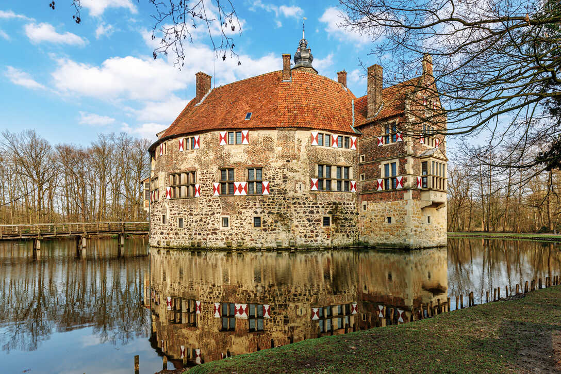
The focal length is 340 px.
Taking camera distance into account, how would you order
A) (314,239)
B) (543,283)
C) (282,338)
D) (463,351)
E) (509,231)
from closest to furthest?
1. (463,351)
2. (282,338)
3. (543,283)
4. (314,239)
5. (509,231)

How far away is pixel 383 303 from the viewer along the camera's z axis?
25.5 feet

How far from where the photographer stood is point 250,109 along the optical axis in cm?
2208

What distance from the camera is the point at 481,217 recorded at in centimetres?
4322

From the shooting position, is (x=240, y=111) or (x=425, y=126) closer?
(x=425, y=126)

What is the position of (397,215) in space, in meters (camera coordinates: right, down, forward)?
(7.02, 1.70, 20.30)

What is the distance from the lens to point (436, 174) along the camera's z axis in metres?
20.9

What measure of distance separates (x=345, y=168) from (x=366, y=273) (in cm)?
1122

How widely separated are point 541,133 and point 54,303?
1213 centimetres

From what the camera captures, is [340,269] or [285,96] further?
[285,96]

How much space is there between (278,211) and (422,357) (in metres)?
16.3

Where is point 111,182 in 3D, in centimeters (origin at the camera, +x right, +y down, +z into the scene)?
(-1889, -52, 3766)

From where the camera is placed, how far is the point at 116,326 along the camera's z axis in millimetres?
6930

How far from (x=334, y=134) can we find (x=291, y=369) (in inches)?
741

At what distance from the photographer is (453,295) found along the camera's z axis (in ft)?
28.1

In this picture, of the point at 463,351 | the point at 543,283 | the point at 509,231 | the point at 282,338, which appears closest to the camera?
the point at 463,351

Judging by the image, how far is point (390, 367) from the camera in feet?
12.9

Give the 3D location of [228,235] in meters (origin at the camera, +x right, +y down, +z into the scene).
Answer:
(-3.17, 2.97, 20.66)

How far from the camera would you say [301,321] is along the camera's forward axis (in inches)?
257

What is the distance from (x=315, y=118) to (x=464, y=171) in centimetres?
1445

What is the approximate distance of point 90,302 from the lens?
8.76 metres

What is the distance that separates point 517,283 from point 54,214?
136ft

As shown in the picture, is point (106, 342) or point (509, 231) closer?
point (106, 342)
